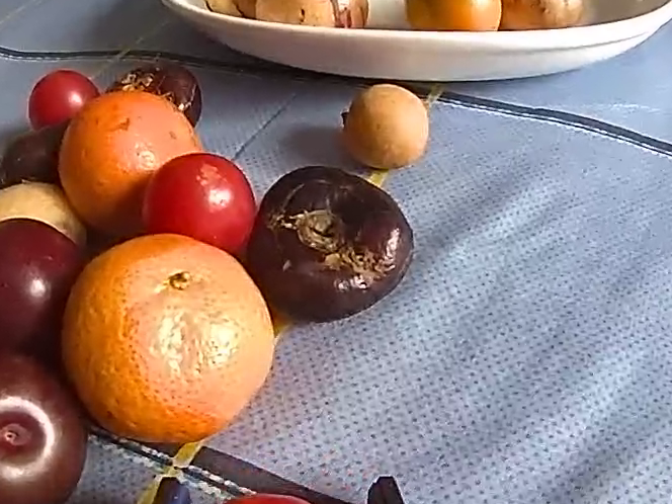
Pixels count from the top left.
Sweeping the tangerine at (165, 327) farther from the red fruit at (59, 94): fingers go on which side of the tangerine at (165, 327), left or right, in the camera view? left
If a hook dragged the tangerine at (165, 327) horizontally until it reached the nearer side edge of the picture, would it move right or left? left
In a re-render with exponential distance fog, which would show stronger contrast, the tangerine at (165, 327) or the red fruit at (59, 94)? the tangerine
